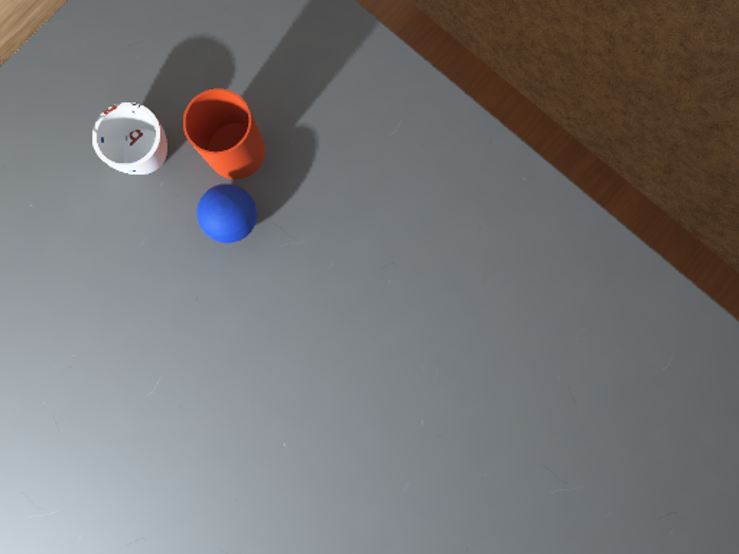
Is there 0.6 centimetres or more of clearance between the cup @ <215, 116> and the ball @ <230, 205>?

yep

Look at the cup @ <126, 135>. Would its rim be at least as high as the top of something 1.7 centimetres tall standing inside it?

yep

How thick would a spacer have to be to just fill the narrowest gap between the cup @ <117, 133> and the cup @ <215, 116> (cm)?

2.3

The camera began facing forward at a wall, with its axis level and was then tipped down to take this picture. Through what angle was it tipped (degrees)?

82

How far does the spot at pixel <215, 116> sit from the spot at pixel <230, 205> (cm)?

7.6

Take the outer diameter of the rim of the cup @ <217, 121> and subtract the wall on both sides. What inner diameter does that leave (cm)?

4.3

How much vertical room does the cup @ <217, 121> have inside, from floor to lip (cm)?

5.8

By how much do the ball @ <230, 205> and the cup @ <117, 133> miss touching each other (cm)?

4.3

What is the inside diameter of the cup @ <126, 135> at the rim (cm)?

4.2

